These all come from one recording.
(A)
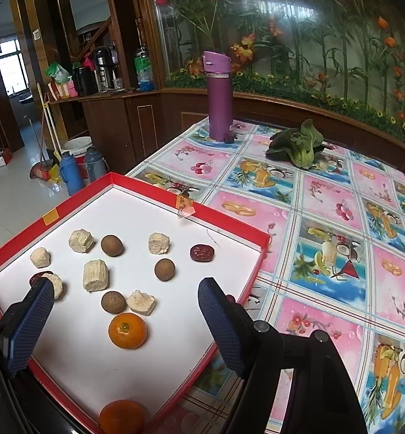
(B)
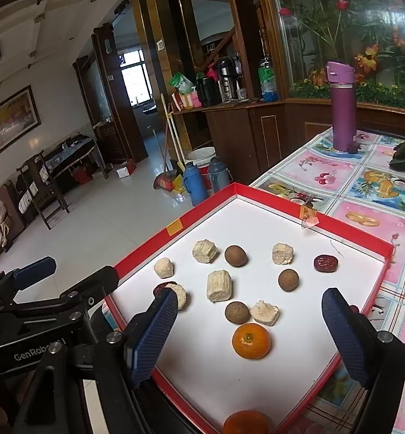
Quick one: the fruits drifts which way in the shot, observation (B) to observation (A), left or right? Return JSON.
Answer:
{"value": "left"}
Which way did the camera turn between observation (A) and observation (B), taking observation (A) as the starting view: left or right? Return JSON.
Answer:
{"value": "left"}
